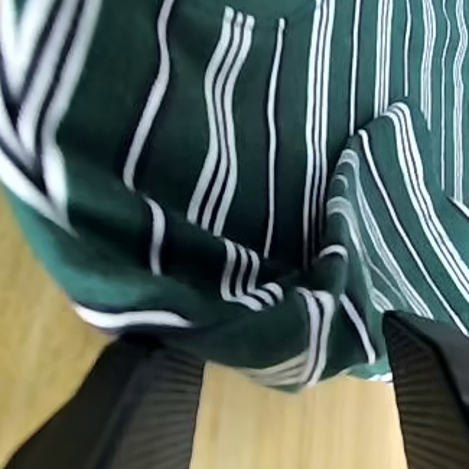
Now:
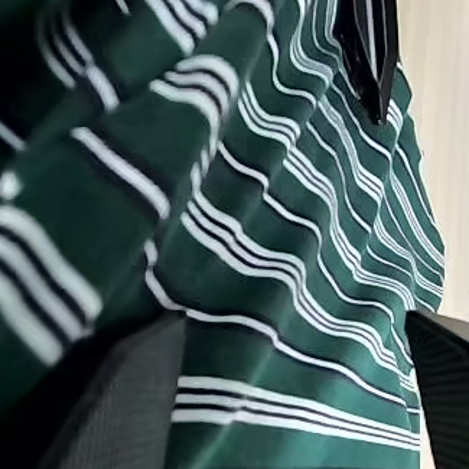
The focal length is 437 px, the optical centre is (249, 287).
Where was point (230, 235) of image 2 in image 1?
moved
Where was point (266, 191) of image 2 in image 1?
moved
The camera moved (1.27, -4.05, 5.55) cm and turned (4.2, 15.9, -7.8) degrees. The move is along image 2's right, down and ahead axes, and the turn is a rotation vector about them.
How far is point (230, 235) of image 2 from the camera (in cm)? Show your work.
In image 1: it moved, so can't triangulate
Depth by eye ~ 12.8 cm
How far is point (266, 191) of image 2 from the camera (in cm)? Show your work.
In image 1: it moved, so can't triangulate
Depth by eye ~ 14.5 cm
